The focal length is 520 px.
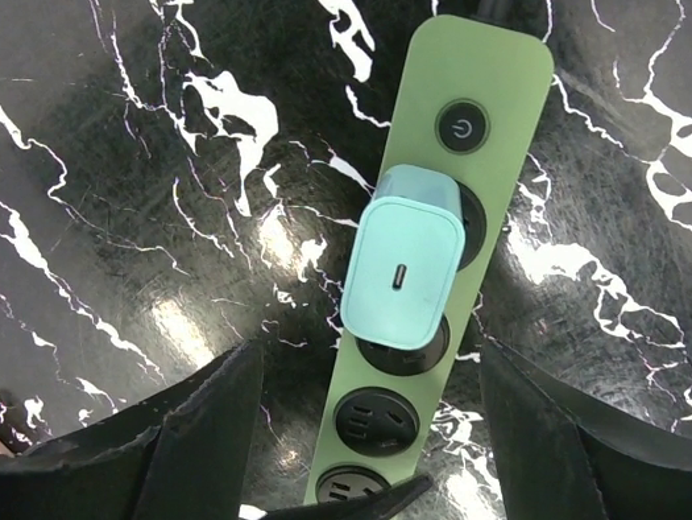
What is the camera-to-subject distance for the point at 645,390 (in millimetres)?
221

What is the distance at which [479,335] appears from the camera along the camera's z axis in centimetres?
22.5

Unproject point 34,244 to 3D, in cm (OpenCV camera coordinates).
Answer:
(-14.5, -0.7, 24.8)

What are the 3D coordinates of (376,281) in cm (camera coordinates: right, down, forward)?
(0.8, 0.6, 13.9)

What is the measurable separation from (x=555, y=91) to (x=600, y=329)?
0.101 m

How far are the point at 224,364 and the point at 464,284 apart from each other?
98 mm

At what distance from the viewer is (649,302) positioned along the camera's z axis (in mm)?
206

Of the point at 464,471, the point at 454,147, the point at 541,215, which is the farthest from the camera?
the point at 464,471

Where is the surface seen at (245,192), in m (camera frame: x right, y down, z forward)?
(-0.042, -0.028, 0.220)

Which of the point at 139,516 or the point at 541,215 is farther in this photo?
the point at 541,215

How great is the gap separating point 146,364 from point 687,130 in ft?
0.848

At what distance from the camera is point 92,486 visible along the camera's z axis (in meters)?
0.062

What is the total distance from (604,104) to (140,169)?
0.185 m

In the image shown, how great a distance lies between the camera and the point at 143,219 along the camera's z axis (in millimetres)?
233

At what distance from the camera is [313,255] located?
22.5 cm

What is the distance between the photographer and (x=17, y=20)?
0.210m

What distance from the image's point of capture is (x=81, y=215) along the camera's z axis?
23.8 centimetres

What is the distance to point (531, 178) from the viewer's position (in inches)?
7.74

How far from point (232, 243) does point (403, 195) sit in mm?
118

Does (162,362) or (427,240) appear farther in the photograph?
(162,362)

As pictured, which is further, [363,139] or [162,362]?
[162,362]

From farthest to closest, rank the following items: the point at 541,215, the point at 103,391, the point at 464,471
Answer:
the point at 103,391 → the point at 464,471 → the point at 541,215

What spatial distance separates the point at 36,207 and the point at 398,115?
0.174 m
